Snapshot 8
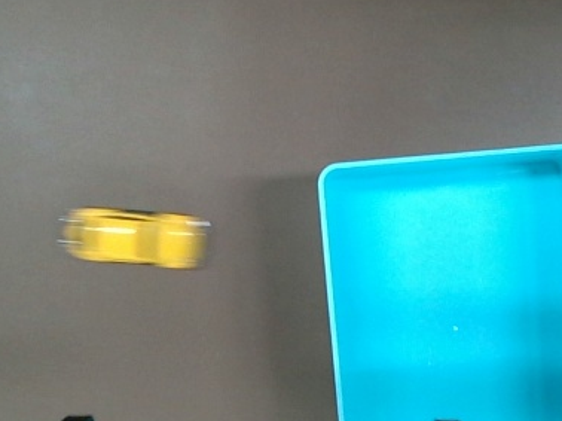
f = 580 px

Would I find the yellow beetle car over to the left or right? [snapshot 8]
Left
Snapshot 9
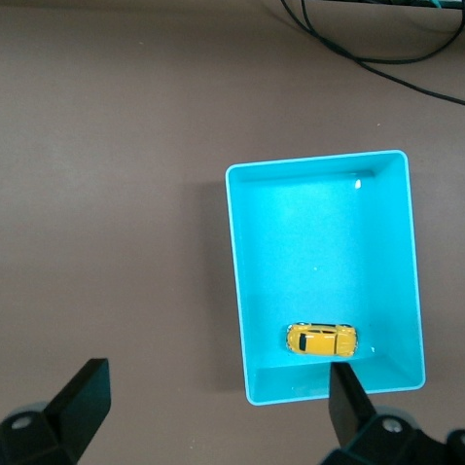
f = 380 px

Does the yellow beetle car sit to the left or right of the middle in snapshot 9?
Right
